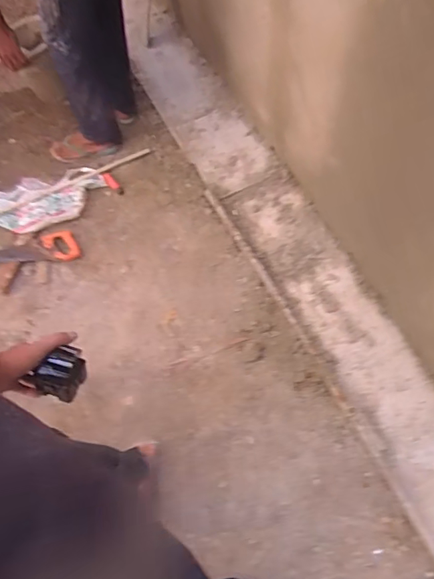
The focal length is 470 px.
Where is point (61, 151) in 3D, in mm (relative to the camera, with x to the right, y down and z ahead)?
(-614, -543, 2052)

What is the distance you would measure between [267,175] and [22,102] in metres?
1.139

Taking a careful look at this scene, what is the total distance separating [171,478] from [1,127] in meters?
1.646

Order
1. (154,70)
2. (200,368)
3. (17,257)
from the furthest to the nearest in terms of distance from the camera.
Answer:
(154,70)
(17,257)
(200,368)

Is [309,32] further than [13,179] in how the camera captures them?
No

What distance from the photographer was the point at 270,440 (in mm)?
1423

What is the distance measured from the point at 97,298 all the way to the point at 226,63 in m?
1.121

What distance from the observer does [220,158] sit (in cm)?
193.3

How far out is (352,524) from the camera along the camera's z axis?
129.7 cm

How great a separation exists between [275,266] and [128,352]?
0.587 m

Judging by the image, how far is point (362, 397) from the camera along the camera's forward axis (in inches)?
56.00

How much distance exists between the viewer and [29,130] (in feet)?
7.156

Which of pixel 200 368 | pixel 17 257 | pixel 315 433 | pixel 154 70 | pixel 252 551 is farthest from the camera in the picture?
pixel 154 70

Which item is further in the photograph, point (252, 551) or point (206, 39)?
point (206, 39)

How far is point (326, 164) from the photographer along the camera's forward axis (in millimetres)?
1674

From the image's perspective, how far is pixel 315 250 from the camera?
1674mm

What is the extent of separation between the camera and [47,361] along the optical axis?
2.514ft

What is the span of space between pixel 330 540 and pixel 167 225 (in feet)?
4.040

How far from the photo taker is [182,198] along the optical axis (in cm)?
188.9

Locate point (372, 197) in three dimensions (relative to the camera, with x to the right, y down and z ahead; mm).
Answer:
(509, -295, 1519)

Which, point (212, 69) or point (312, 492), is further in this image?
point (212, 69)

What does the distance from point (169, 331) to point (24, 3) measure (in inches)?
42.29

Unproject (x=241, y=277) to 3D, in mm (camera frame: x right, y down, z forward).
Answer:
(90, -38, 1686)
